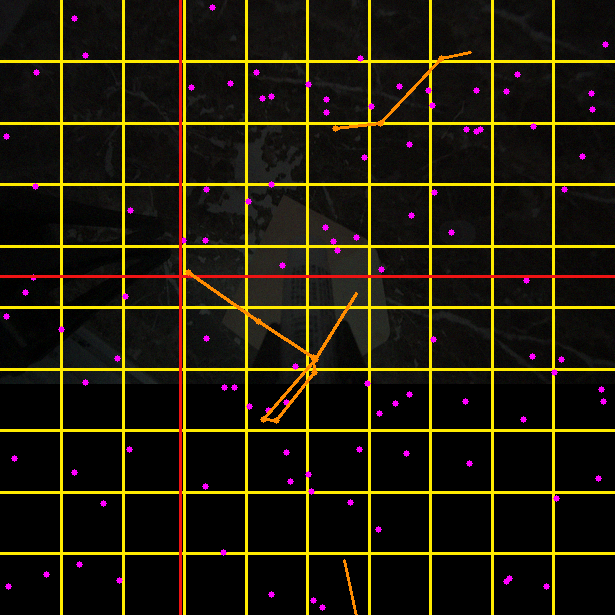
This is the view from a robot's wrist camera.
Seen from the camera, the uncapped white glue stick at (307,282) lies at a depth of 97 mm.
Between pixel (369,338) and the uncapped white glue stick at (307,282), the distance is 197 mm.
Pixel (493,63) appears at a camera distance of 276 mm.
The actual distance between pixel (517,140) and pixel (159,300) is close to 476 mm.
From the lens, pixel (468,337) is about 235 mm away.
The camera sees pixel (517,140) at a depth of 259 mm.
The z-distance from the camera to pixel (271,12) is 317 mm.
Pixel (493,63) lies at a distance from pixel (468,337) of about 312 mm.
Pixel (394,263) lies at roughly 253 mm from the camera.
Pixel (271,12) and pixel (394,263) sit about 367 mm from each other.
